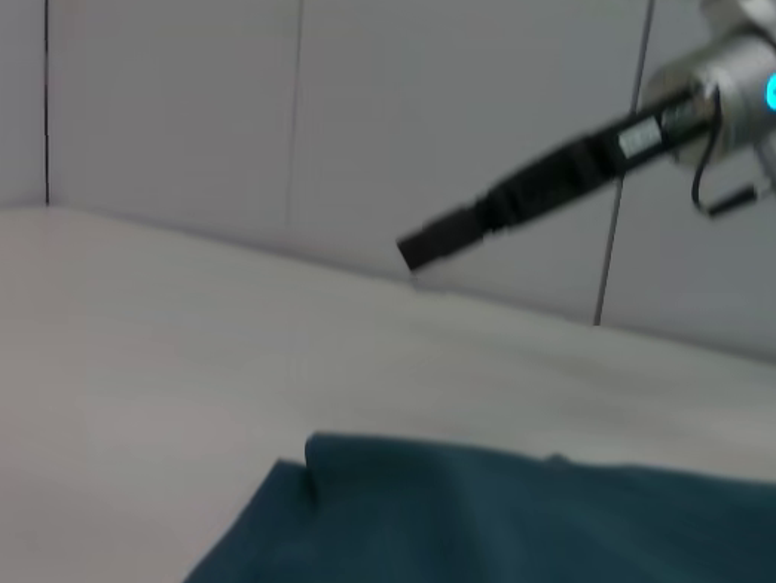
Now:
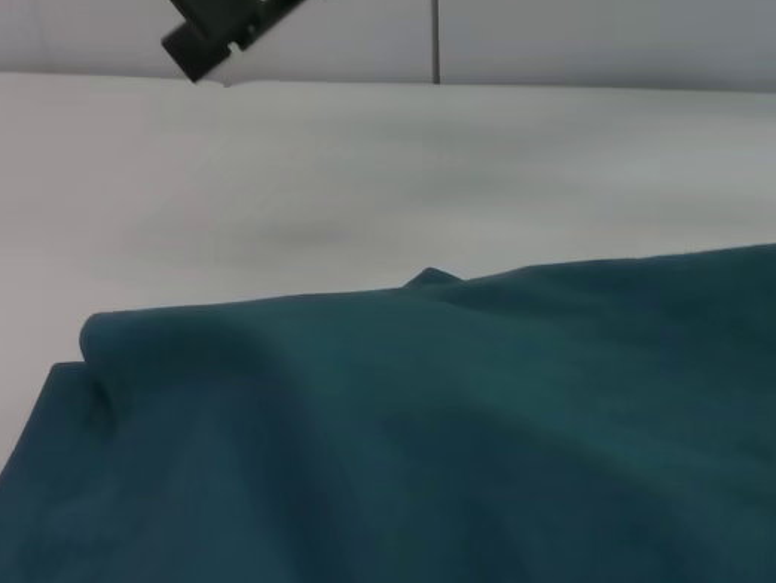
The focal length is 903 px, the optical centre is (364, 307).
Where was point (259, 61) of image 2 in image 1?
[456, 277]
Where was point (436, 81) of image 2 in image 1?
[596, 322]
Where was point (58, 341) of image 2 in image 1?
[278, 446]
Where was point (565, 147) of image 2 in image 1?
[696, 397]
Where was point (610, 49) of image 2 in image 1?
[753, 328]
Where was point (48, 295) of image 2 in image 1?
[273, 414]
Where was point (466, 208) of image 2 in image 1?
[600, 425]
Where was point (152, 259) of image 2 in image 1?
[350, 406]
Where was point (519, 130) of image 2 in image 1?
[660, 375]
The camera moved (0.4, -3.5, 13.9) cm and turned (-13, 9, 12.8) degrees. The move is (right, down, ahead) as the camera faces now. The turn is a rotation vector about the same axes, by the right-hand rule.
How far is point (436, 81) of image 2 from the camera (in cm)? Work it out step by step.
Match in image 1: (596, 322)
Lens distortion: small
Without the rotation = (596, 322) rotated by (13, -9, -12.8) degrees = (429, 81)
Shift in x = 429 - 436 = -7 px, too small to triangulate
Estimated depth ≈ 76.1 cm
